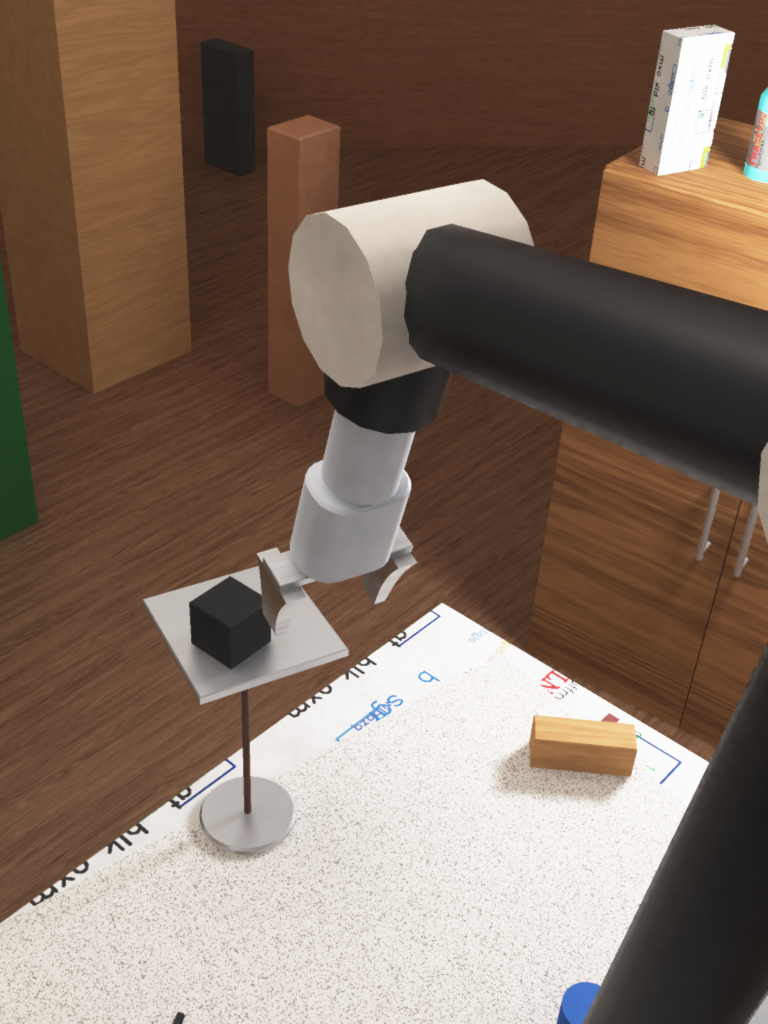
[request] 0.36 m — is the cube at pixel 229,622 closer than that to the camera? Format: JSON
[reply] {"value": false}
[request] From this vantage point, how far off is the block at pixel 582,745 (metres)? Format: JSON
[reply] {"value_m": 1.12}
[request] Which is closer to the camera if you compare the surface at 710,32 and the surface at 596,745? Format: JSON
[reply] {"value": "surface at 596,745"}
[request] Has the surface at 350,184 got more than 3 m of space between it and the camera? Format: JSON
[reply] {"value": true}
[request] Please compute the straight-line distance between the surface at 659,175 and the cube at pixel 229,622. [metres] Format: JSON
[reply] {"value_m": 1.04}
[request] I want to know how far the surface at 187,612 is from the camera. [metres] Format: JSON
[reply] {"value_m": 0.96}
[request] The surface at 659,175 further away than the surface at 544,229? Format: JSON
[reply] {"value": false}
